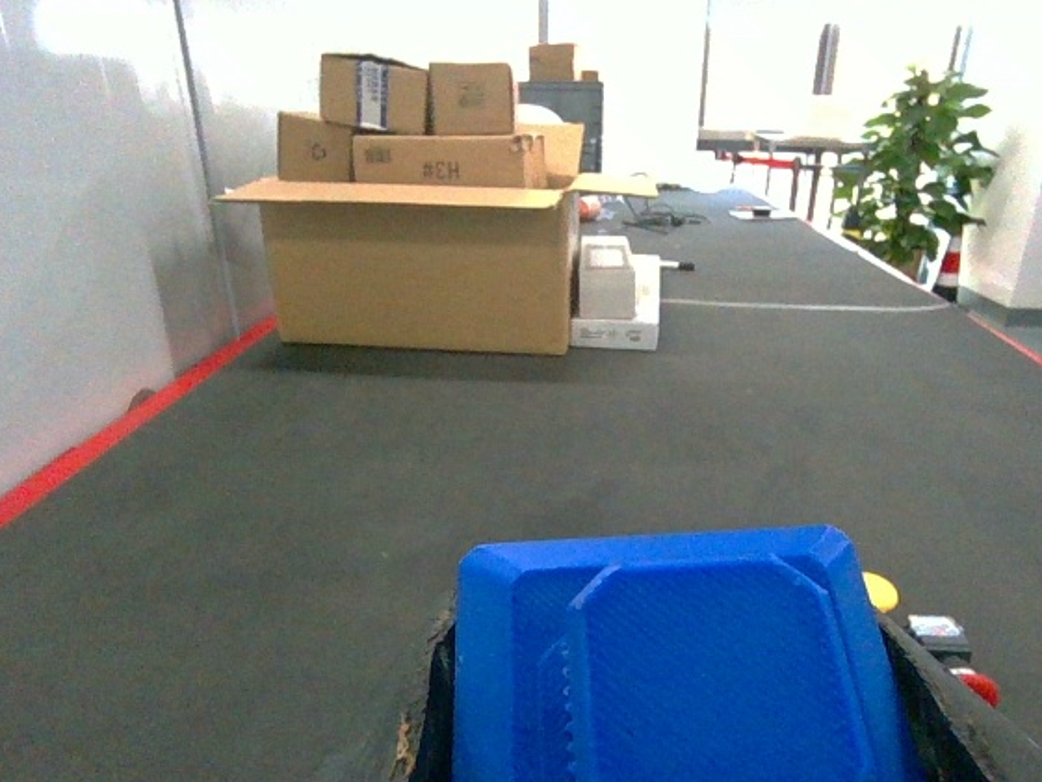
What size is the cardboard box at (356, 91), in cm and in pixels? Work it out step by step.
Real size ≈ 14.7 cm
Endpoints: (320, 88), (425, 98)
Apparent size = √((425 − 320)² + (98 − 88)²) = 105 px
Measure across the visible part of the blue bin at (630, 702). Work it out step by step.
Real size ≈ 4.5 cm
Endpoints: (455, 702), (898, 702)
Apparent size = 898 − 455 = 443 px
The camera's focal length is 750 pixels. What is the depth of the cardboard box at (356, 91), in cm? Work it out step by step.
Depth = focal length × real size ÷ apparent size = 750 × 14.7 ÷ 105 = 105.0 cm
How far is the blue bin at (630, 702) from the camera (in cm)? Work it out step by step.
Depth = focal length × real size ÷ apparent size = 750 × 4.5 ÷ 443 = 7.6 cm
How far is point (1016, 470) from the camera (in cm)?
85.6
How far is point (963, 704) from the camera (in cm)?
7.4
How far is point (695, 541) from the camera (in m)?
0.08
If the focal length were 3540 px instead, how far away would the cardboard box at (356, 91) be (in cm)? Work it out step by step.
Depth = focal length × real size ÷ apparent size = 3540 × 14.7 ÷ 105 = 495.6 cm
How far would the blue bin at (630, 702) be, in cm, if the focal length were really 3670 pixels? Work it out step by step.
Depth = focal length × real size ÷ apparent size = 3670 × 4.5 ÷ 443 = 37.3 cm
